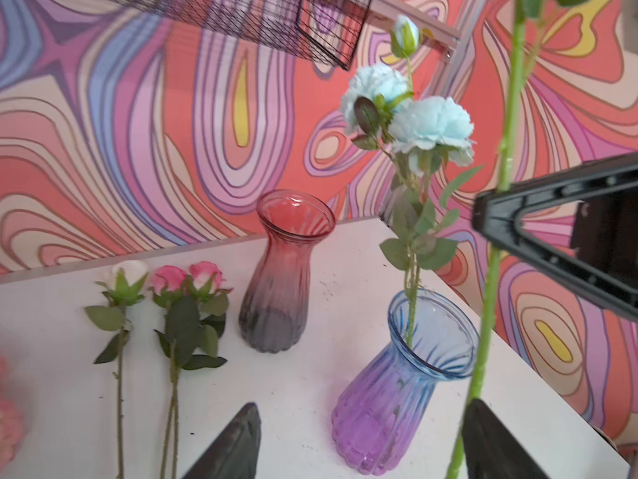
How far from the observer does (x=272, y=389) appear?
0.448m

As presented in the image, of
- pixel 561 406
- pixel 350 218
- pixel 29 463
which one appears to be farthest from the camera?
pixel 350 218

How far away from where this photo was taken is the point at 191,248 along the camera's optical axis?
65.0 cm

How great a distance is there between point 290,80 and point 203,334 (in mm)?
423

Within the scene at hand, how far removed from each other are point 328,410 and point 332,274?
0.274 metres

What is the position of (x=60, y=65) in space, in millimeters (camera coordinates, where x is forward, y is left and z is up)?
(427, 307, 196)

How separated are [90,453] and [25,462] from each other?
0.051 meters

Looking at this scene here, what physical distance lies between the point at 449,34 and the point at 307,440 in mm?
760

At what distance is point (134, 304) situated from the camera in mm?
507

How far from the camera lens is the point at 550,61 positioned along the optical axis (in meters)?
0.541

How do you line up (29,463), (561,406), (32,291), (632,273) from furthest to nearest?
1. (561,406)
2. (32,291)
3. (29,463)
4. (632,273)

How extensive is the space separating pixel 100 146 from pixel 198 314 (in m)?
0.265

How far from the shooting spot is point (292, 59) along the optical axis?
0.559 meters

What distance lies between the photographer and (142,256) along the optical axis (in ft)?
1.964

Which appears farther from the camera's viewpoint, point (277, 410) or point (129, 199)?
point (129, 199)

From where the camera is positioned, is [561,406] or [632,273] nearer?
[632,273]

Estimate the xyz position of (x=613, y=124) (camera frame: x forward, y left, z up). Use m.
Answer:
(0.475, -0.509, 0.185)

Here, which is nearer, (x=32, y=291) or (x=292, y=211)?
(x=292, y=211)

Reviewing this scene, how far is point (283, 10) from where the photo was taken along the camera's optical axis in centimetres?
50.6

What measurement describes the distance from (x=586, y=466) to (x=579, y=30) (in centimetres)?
69.7

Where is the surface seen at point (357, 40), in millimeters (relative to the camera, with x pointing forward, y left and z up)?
(530, -69, 316)

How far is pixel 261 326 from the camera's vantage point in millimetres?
456

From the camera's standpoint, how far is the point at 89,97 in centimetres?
45.7
